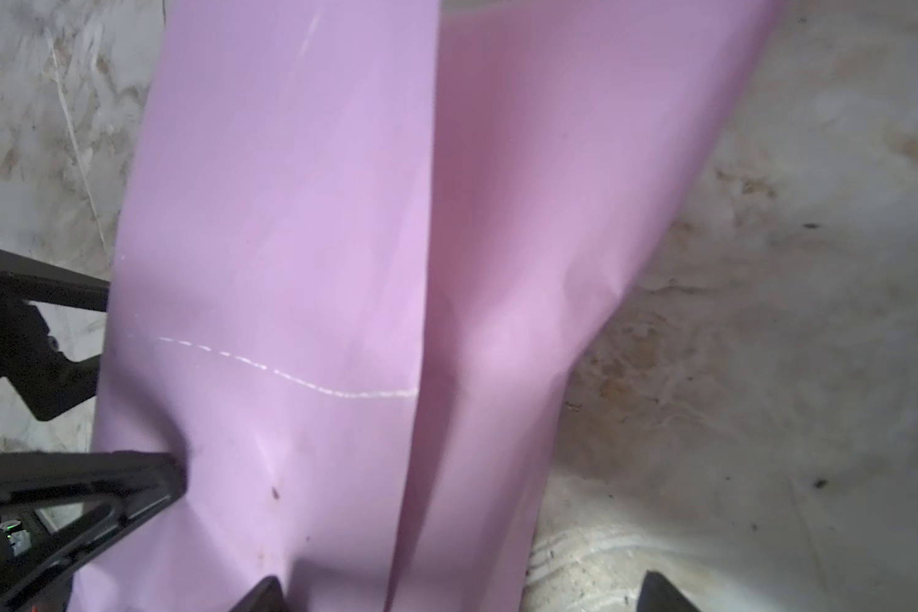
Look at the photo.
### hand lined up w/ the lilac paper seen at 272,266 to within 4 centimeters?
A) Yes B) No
B)

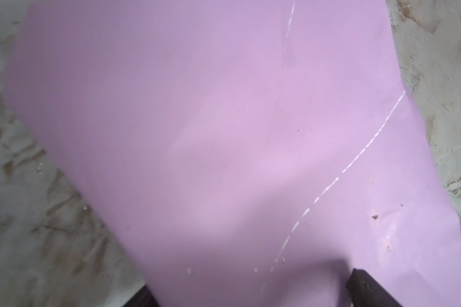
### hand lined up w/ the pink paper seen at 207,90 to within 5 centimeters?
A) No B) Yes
A)

